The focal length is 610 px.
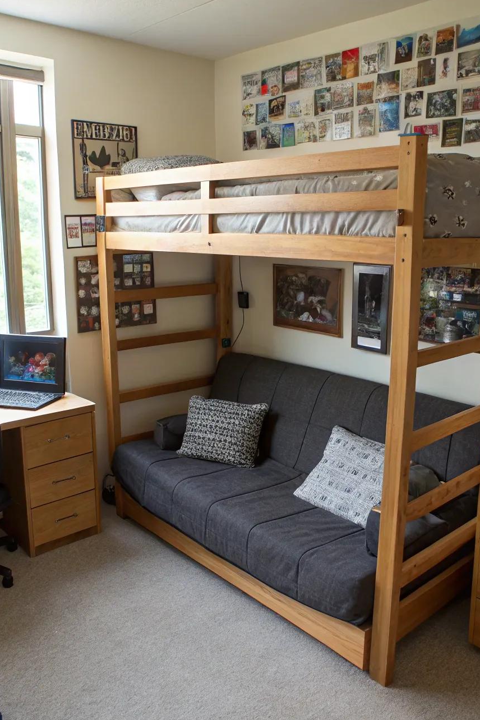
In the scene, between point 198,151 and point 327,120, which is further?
point 198,151

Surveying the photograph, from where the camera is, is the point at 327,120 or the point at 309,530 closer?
the point at 309,530

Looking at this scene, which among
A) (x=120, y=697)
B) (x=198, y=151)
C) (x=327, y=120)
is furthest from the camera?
(x=198, y=151)

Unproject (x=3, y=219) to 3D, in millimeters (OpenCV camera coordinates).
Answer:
(-1288, -765, 3321)

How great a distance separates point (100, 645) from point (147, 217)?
193 cm

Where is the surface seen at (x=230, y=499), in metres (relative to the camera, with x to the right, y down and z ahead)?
(-0.04, 0.64, 2.84)

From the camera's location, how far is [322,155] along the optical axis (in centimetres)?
207

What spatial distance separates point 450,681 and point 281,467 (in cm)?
132

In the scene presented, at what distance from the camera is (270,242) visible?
234cm

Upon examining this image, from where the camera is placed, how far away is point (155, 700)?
2179 millimetres

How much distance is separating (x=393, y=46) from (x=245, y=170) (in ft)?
3.70

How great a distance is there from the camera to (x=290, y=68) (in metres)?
3.33

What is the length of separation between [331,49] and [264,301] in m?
1.45

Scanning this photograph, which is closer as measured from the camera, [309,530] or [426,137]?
[426,137]

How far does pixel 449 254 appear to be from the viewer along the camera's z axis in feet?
6.60

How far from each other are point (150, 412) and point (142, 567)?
1.08 m

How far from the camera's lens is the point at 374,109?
2.96 metres

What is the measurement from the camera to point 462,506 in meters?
2.58

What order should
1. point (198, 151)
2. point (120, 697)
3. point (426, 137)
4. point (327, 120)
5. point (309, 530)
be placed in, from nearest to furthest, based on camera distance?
point (426, 137) → point (120, 697) → point (309, 530) → point (327, 120) → point (198, 151)

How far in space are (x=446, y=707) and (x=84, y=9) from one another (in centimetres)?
328

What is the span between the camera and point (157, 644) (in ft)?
8.08

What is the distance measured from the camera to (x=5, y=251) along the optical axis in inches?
132

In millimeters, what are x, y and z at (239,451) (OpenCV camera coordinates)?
(-4, 486, 3287)
